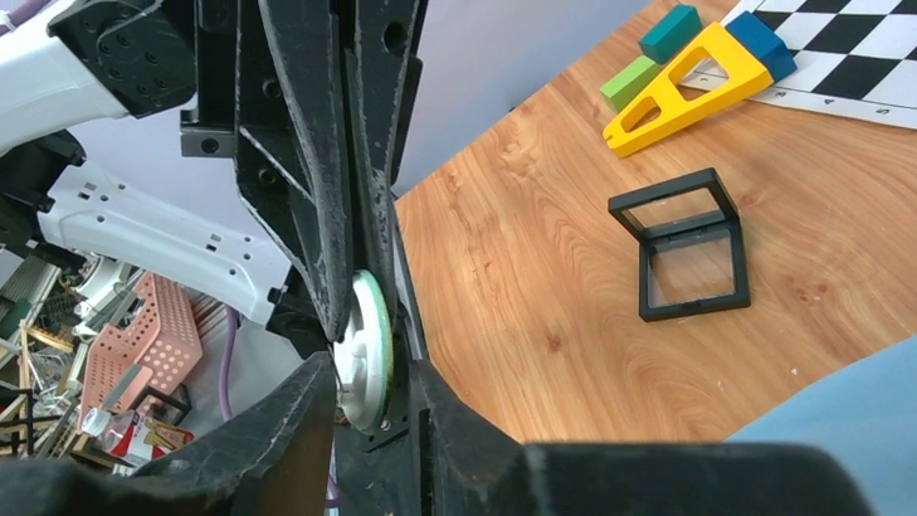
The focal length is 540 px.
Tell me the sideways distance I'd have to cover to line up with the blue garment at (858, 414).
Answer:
Approximately 23.4 centimetres right.
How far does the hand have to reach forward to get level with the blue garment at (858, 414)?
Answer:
About 4.3 centimetres.
